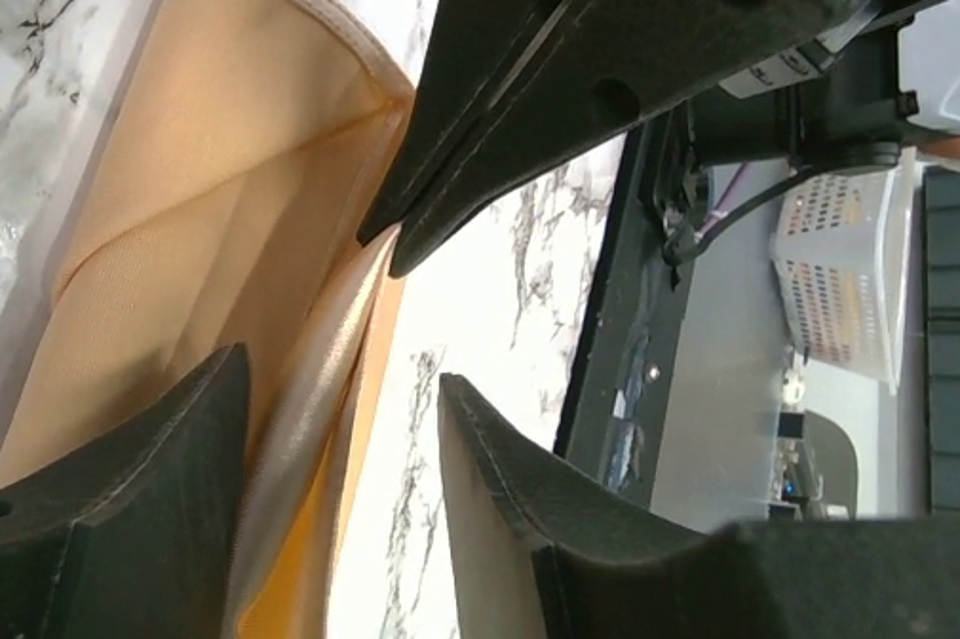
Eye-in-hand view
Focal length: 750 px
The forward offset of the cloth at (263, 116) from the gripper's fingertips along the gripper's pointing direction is 5.8cm.
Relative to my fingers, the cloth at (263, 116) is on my left.
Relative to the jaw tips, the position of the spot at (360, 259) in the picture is higher.
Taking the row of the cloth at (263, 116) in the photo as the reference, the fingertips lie below it.
